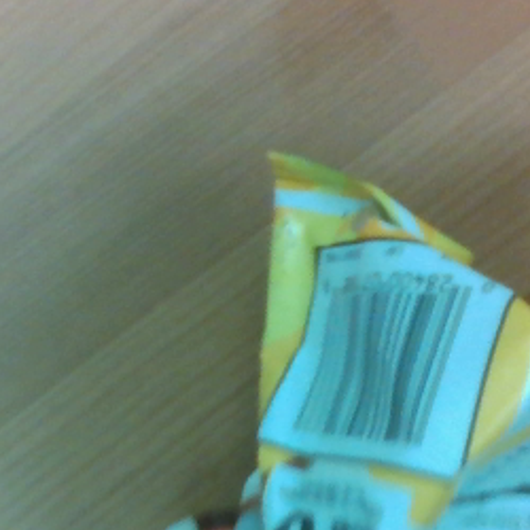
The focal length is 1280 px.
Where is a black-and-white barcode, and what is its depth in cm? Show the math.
Pixel: (386, 336)
Edges: (361, 438), (401, 289)
Size in the image = √((401 - 361)² + (438 - 289)²) = 154 px
Real size ≈ 2.0 cm
Distance = focal length · real size / size in the image = 1280 · 2.0 / 154 = 16.6 cm
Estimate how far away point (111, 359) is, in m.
0.221
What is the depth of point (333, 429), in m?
0.169
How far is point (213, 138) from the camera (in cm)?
22.0
